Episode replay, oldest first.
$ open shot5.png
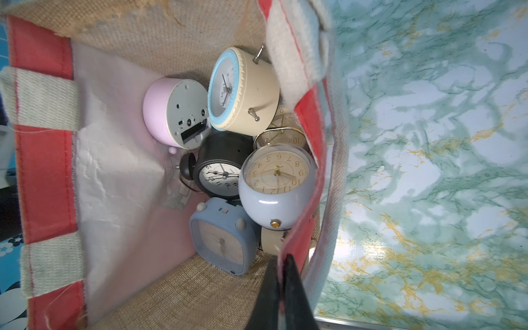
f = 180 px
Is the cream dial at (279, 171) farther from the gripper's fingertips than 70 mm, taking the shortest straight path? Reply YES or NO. YES
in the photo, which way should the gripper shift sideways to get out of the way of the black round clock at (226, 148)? right
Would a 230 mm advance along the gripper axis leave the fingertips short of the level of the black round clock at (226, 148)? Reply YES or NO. NO
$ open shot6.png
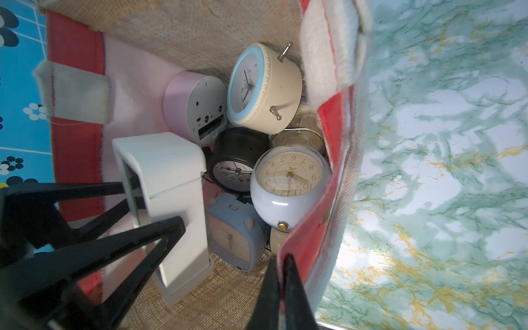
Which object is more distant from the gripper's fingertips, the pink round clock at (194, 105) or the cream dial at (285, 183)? the pink round clock
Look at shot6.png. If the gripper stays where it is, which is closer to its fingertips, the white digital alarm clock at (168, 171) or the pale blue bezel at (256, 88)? the white digital alarm clock
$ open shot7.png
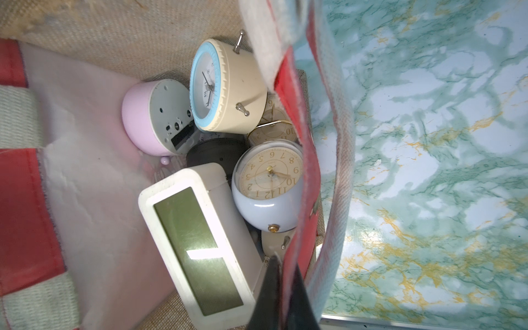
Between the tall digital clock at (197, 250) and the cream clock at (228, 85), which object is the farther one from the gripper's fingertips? the cream clock
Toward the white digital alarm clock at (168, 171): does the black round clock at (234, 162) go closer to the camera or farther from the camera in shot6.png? closer
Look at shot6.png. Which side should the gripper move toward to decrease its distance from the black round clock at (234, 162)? left
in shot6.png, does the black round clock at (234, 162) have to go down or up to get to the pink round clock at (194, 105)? up
